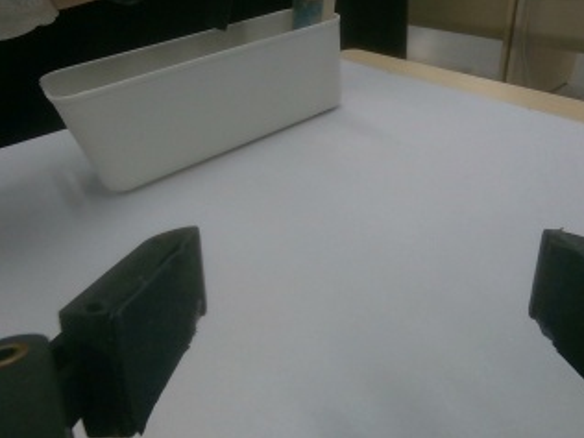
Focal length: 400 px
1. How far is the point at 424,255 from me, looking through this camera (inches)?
10.0
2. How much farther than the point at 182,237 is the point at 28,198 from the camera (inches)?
12.2
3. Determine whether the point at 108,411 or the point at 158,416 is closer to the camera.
point at 108,411
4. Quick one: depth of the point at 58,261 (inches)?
12.4
